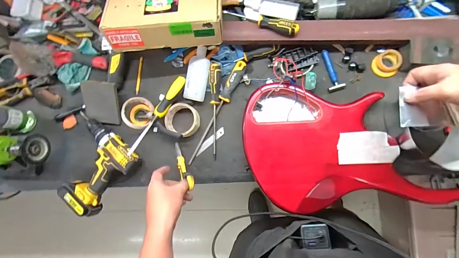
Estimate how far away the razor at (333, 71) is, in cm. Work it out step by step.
Opposite edges: (324, 49), (337, 90)
Physical span across the line of sight ≈ 11.1 cm
Span in the image = sqrt((337 - 324)^2 + (90 - 49)^2) = 43 px
Focal length ≈ 240 px
Distance = focal length * physical span / span in the image = 240 * 11.1 / 43 = 62.0 cm
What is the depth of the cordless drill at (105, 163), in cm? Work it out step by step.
Opposite edges: (118, 134), (63, 201)
Physical span across the line of sight ≈ 23.8 cm
Span in the image = sqrt((118 - 63)^2 + (201 - 134)^2) = 87 px
Distance = focal length * physical span / span in the image = 240 * 23.8 / 87 = 65.7 cm
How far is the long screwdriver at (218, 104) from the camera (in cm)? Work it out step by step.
Opposite edges: (215, 62), (189, 165)
Physical span across the line of sight ≈ 28.6 cm
Span in the image = sqrt((215 - 189)^2 + (165 - 62)^2) = 106 px
Distance = focal length * physical span / span in the image = 240 * 28.6 / 106 = 64.8 cm
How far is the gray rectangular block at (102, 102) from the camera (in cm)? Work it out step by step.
Opposite edges: (102, 81), (102, 123)
Physical span across the line of sight ≈ 11.6 cm
Span in the image = 123 - 81 = 42 px
Distance = focal length * physical span / span in the image = 240 * 11.6 / 42 = 66.3 cm
